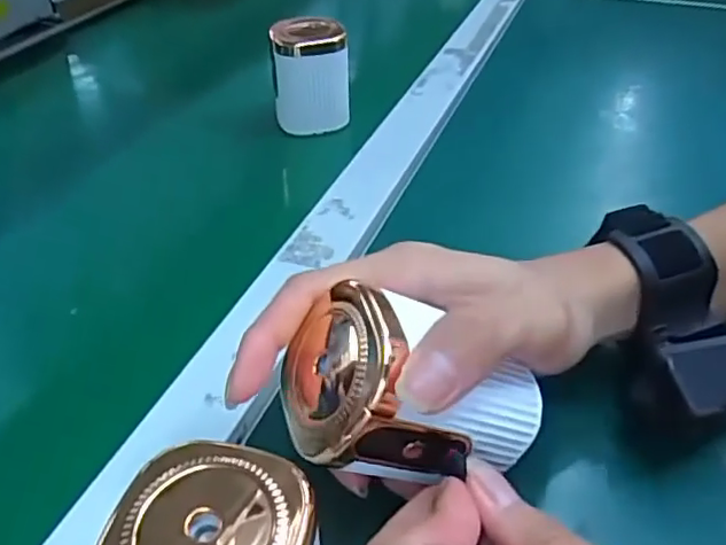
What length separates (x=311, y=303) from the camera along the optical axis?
0.233 meters

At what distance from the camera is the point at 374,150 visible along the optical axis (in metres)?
0.470

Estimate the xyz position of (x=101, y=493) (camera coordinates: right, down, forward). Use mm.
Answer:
(-101, 85, 256)

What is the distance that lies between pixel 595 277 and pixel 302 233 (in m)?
0.177

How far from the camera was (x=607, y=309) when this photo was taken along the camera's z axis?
26.5 centimetres

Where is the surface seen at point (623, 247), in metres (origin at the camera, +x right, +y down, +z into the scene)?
(0.107, -0.011, 0.278)

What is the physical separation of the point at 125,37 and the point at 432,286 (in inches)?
24.63

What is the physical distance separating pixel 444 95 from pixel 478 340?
14.62 inches

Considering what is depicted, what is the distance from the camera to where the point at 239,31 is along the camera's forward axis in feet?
2.579

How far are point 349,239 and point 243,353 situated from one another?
0.535 ft

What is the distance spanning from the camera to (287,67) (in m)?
0.454

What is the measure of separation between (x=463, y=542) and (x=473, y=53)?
0.484 m

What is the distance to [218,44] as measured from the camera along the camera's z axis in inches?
30.34

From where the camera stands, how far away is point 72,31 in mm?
678

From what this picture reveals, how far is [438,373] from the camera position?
0.193 m

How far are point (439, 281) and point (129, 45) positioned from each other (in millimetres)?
626

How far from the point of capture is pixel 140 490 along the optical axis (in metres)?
0.184

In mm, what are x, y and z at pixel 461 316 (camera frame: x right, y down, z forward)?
(29, 13, 200)
